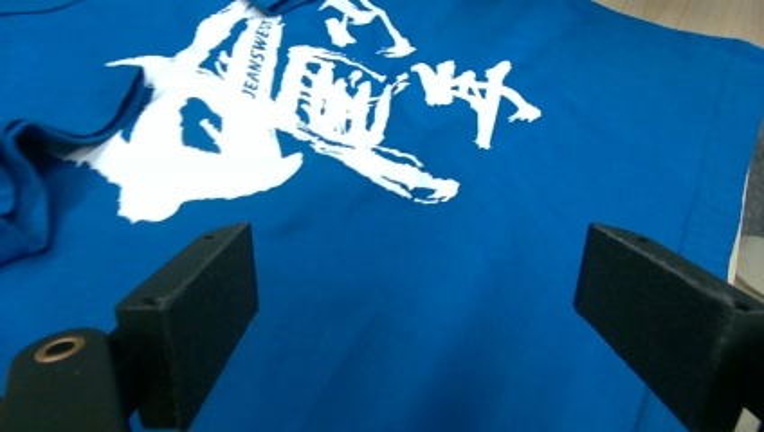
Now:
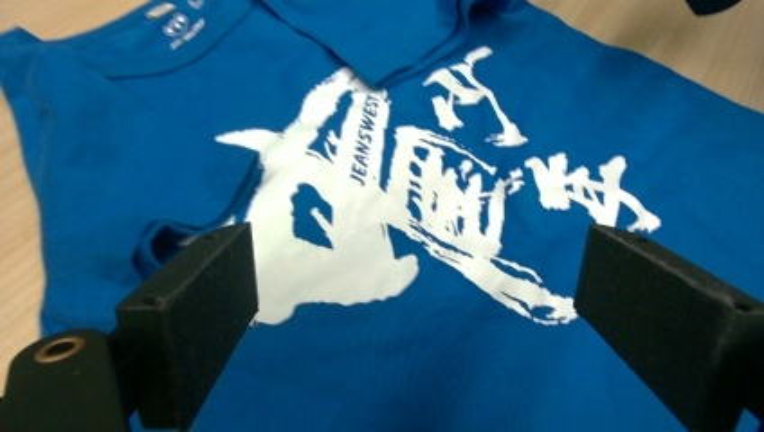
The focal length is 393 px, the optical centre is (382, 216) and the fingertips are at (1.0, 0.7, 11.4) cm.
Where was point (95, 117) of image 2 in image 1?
out of view
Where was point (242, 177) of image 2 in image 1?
[126, 91]
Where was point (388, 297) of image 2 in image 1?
[270, 188]
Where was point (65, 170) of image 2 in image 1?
out of view
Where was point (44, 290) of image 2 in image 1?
out of view
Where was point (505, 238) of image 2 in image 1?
[388, 131]
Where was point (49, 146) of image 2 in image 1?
out of view
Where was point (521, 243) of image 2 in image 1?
[403, 133]
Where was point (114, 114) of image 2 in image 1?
out of view
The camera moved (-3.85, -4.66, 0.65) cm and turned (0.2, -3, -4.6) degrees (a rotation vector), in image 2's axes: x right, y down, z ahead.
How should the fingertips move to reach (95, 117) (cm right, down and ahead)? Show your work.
Match in image 1: out of view, so can't triangulate
Depth ≈ 18.2 cm
Right of the camera ≈ -13.4 cm
Down from the camera ≈ -4.7 cm
From the fingertips = (right, down, depth) - fingertips = (-13.4, -4.7, 18.2) - (1.0, 0.7, 11.4) = (-14.4, -5.4, 6.8) cm
Between the fingers? no
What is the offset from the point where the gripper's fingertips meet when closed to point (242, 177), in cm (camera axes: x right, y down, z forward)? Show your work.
Match in image 1: (126, 91)
Lens distortion: small
Without the rotation = (126, 91) rotated by (-0.2, 3, 4.6) degrees = (165, 78)
Disparity in y = 78 - 177 = -99 px
Pixels from centre = 78 - 216 = -138 px
Depth = (focal length · move down - pixels from centre · move ahead) / disparity = (393 · (-4.66) - (-138) · 0.65) / (-99) = (-1831.38 - (-89.7)) / (-99) = -1741.68 / (-99) = 17.6 cm
Right of the camera = (x - centre x) · depth / focal length = (242 - 382) · 17.6 / 393 = -6.3 cm
Down from the camera = (y - centre y) · depth / focal length = (177 - 216) · 17.6 / 393 = -1.7 cm
From the fingertips = (right, down, depth) - fingertips = (-6.3, -1.7, 17.6) - (1.0, 0.7, 11.4) = (-7.3, -2.4, 6.2) cm
Between the fingers? no
